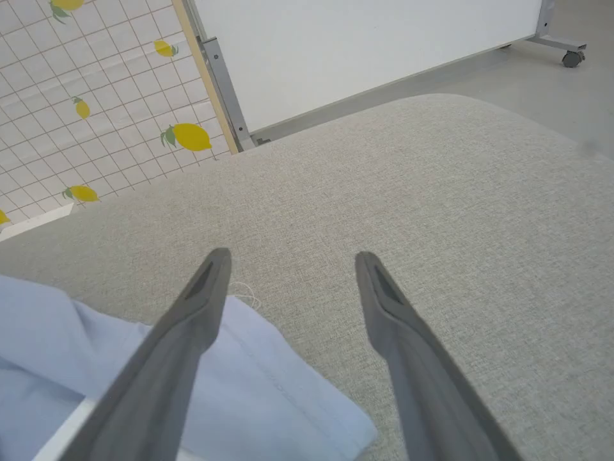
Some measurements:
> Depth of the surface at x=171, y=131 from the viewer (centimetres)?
72.7
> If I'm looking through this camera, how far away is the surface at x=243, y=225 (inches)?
10.2
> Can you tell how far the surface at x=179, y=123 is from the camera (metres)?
0.722
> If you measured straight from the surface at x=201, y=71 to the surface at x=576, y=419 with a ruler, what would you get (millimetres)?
766
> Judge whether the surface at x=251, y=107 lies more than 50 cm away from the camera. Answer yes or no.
yes
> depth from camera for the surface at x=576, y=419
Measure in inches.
5.4
